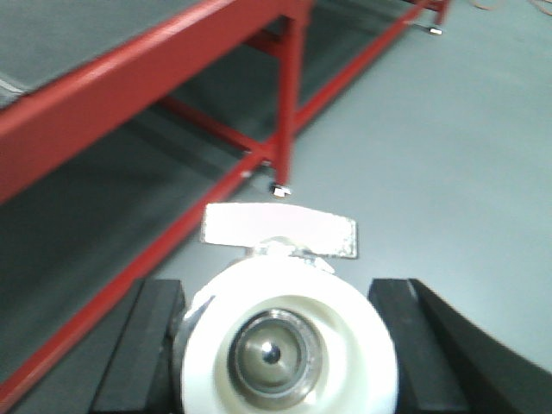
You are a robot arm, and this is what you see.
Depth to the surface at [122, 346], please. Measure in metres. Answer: around 0.09 m
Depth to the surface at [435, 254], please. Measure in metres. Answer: around 1.29 m
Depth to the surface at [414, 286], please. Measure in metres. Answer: around 0.12 m
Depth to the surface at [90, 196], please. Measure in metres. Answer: around 1.45 m
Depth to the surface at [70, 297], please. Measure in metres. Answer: around 1.21 m
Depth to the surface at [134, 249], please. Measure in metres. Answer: around 1.31 m
